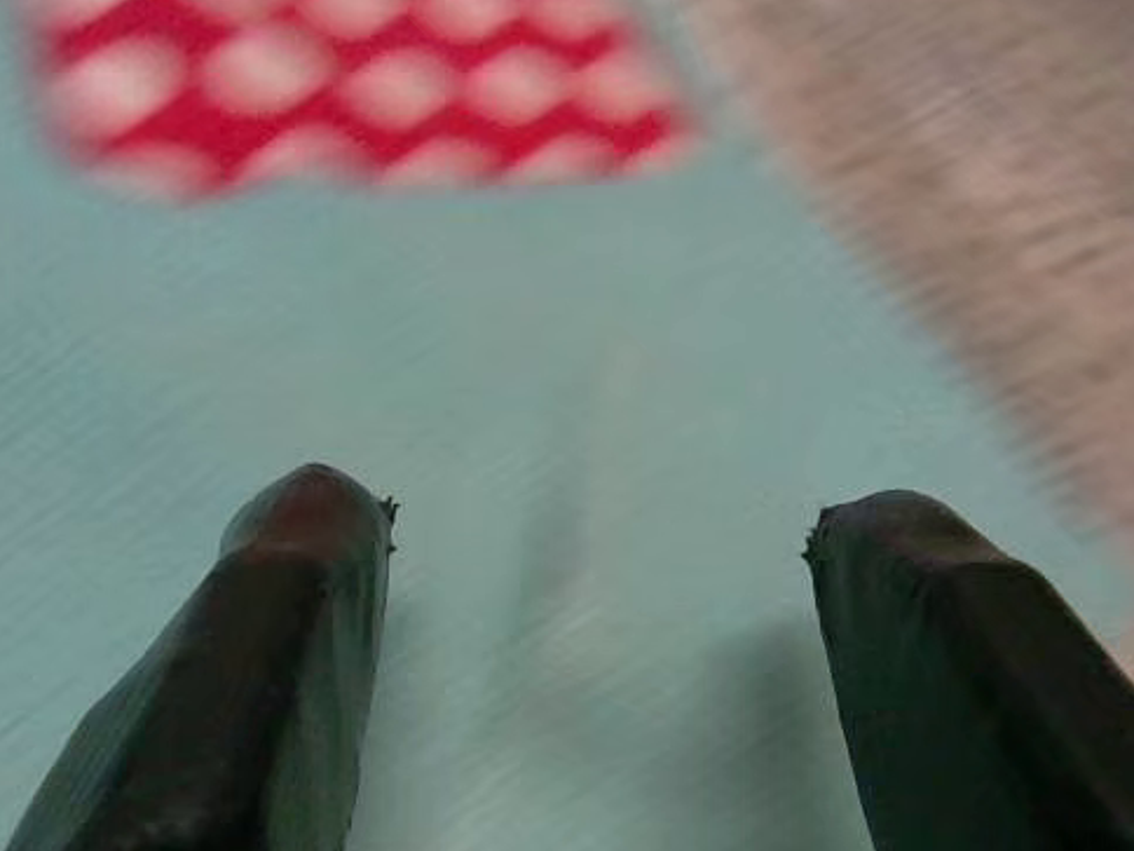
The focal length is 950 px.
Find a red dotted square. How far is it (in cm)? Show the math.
Pixel: (336, 38)
Opposite edges: (38, 60), (645, 60)
Span in pixels = 645 - 38 = 607 px
Physical span ≈ 11.8 cm
Depth = focal length × physical span / span in pixels = 950 × 11.8 / 607 = 18.5 cm
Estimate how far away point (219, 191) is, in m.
0.142
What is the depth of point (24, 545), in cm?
10.3
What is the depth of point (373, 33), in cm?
17.8
